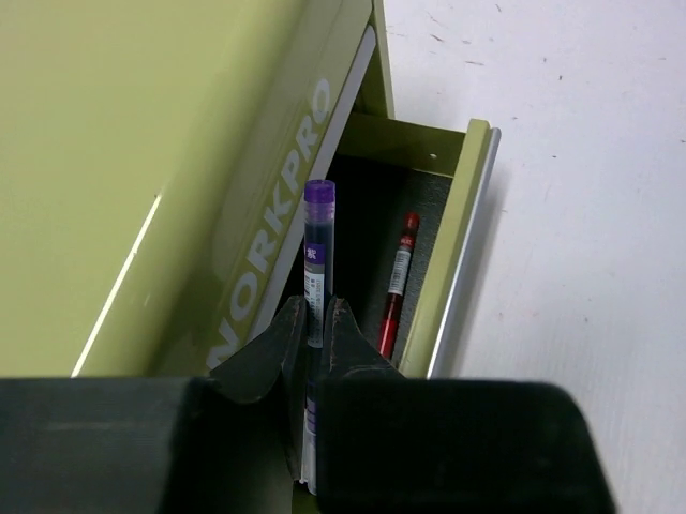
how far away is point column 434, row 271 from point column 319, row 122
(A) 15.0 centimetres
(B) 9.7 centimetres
(B)
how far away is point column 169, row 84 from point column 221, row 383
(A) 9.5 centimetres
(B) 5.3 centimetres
(A)
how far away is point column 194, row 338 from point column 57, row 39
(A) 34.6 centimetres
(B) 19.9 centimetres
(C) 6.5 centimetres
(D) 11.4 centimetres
(D)
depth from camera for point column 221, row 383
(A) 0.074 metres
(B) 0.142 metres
(A)
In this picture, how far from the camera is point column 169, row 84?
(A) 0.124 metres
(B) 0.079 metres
(A)
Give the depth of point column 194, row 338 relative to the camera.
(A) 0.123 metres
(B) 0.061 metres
(A)
